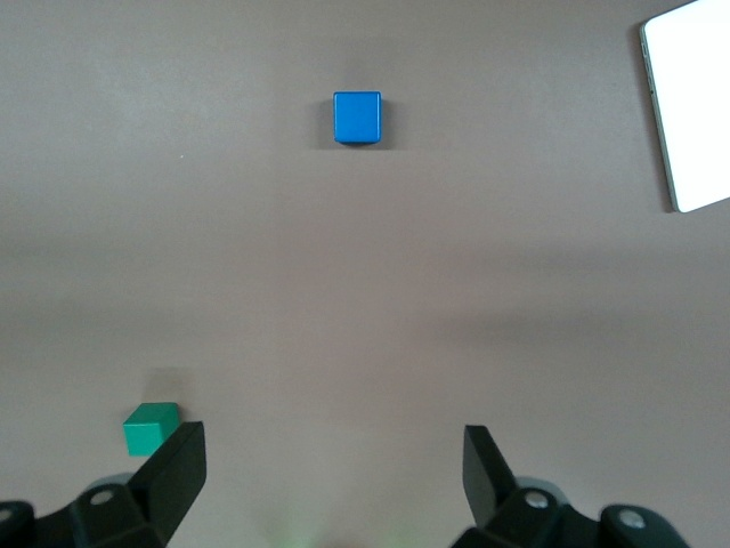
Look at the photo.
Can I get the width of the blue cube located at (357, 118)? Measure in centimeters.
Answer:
5.1 centimeters
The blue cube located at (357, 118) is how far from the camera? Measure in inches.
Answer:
18.1 inches
